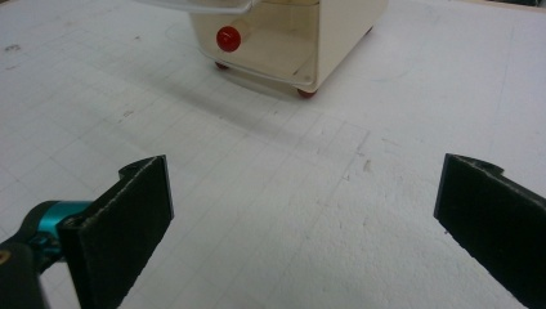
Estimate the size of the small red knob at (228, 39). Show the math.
Real size ~ 1.7 cm
Edge pixels: (219, 30), (237, 48)
Size in pixels = sqrt((237 - 219)**2 + (48 - 30)**2) = 25 px
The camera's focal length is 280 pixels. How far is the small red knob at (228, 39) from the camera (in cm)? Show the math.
Distance from the camera = focal length * real size / size in pixels = 280 * 1.7 / 25 = 19.0 cm
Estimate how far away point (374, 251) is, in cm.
14.8
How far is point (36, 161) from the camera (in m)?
0.208
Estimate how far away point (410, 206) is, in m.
0.163
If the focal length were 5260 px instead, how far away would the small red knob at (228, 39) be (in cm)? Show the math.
Distance from the camera = focal length * real size / size in pixels = 5260 * 1.7 / 25 = 357.7 cm
